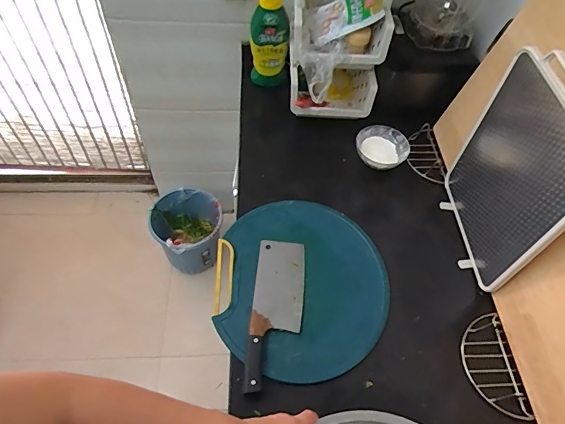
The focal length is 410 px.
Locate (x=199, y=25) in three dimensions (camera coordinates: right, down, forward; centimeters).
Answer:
(-23.1, -51.8, 113.2)

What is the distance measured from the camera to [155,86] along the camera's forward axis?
4.372 feet

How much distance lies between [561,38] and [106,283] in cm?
150.4

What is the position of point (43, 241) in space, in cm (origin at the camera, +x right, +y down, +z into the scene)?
(-91.8, 11.3, 156.5)

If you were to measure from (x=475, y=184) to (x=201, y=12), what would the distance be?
2.809ft

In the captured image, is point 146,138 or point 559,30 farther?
point 146,138

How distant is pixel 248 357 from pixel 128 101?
112.8 cm

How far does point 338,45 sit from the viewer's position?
2.827ft

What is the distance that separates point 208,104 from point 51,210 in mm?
832

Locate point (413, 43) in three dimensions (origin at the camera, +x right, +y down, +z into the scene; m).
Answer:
(0.313, -0.404, 0.978)

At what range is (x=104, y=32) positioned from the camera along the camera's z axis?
1224mm

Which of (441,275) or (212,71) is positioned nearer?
(441,275)

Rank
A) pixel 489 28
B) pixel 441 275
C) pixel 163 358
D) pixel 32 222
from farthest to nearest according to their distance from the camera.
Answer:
1. pixel 32 222
2. pixel 163 358
3. pixel 489 28
4. pixel 441 275

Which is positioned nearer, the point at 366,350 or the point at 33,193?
the point at 366,350

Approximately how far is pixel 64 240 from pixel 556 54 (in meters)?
1.61

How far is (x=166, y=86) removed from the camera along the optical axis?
1314mm

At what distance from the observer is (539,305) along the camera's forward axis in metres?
0.67

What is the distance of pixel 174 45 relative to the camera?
3.923ft

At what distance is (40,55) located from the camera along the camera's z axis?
1.36m

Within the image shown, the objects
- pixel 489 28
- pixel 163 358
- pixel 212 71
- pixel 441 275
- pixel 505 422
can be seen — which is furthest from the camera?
pixel 163 358

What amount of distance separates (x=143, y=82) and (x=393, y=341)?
1.12 metres

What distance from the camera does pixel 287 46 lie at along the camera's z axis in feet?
3.42

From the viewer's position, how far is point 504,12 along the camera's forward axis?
89.2 centimetres
